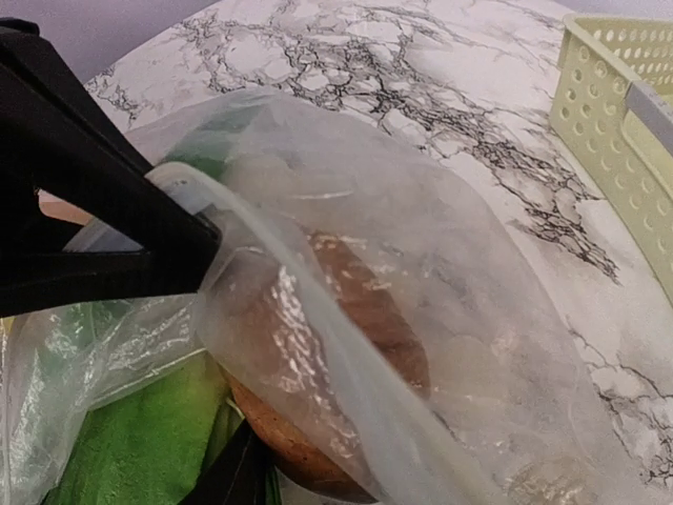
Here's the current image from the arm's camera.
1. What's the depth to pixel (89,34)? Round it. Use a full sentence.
In this image, the depth of pixel (89,34) is roughly 38 cm.
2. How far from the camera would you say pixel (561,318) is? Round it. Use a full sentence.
Along the camera's viewing axis, pixel (561,318) is 15 cm out.
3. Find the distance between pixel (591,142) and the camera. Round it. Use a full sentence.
The distance between the camera and pixel (591,142) comes out to 17 cm.
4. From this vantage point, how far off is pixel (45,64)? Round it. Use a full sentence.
In camera coordinates, pixel (45,64) has a depth of 6 cm.
